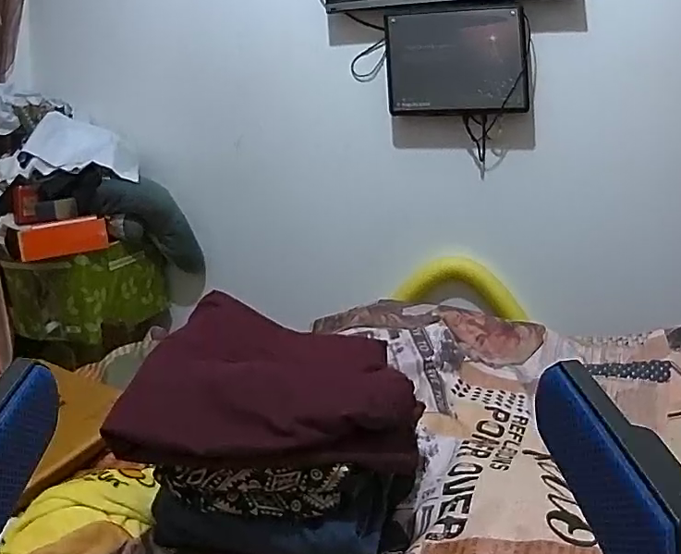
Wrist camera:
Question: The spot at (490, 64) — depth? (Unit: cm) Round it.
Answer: The camera is 140 centimeters from the spot at (490, 64).

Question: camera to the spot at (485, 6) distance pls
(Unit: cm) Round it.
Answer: Somewhere near 136 centimeters.

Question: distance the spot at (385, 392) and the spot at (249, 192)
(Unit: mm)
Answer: Straight line: 1382 millimeters.

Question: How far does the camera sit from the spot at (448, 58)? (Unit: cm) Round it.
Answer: It's roughly 143 centimeters from the lens.

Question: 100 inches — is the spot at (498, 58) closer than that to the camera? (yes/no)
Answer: Yes.

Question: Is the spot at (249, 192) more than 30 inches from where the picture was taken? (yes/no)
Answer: Yes.

